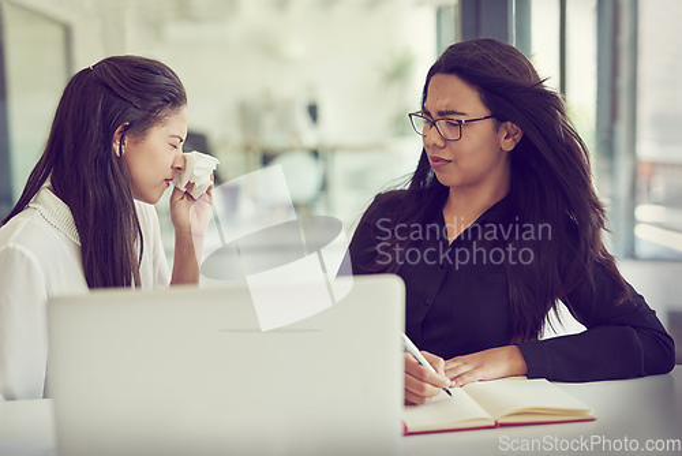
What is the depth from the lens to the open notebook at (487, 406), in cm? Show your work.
Edges: (402, 425), (592, 411)
True size parallel to the image plane ≈ 29.2 cm
Size in pixels = √((592 - 402)² + (425 - 411)²) = 191 px
Focal length ≈ 650 px
Depth = focal length · true size / size in pixels = 650 · 29.2 / 191 = 99.4 cm
